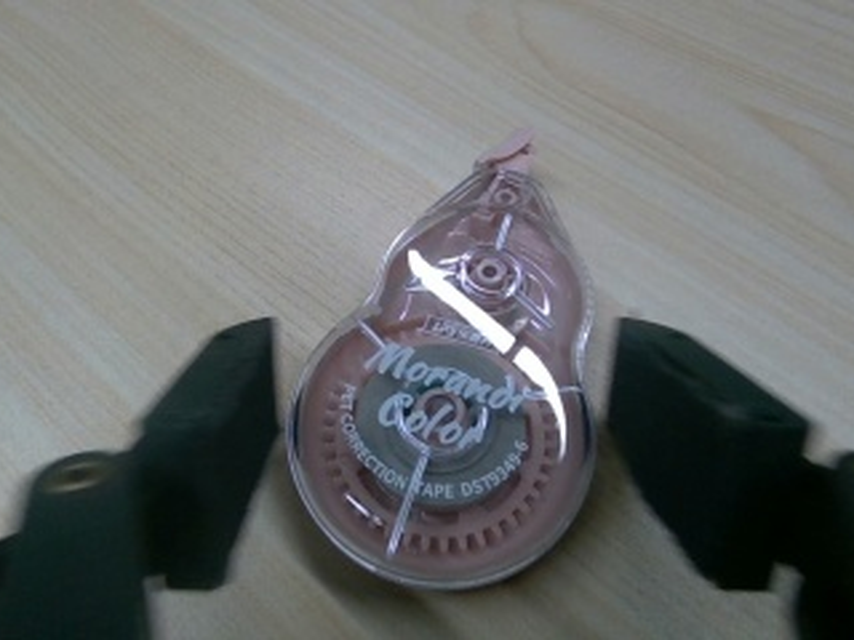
the pink correction tape dispenser depth estimate: 8.5 cm
the pink correction tape dispenser grip opening: 4.3 cm
